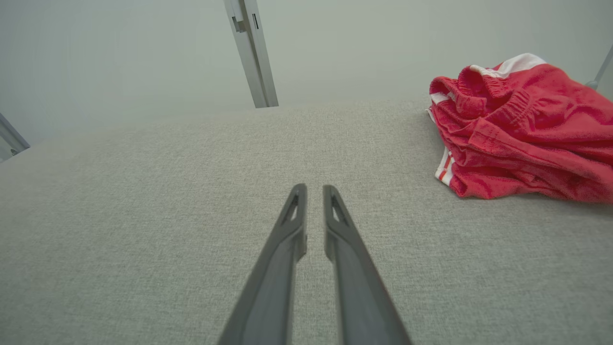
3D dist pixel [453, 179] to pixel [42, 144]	73 cm
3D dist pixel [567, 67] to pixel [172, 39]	110 cm
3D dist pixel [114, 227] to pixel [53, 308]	8 cm
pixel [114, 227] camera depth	23 cm
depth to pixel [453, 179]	21 cm
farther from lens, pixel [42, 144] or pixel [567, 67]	pixel [567, 67]
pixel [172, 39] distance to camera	64 cm
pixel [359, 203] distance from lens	21 cm
